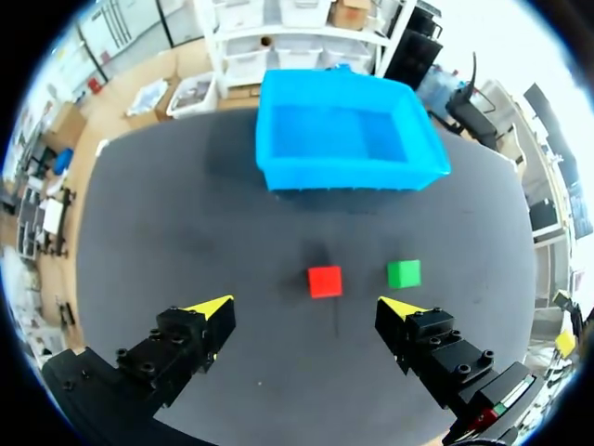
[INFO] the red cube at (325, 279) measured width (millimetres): 32
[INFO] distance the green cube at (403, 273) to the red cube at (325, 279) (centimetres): 9.2
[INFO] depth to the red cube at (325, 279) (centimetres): 19.0
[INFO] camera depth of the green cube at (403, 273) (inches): 7.8
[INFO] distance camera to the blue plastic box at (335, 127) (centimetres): 26.6
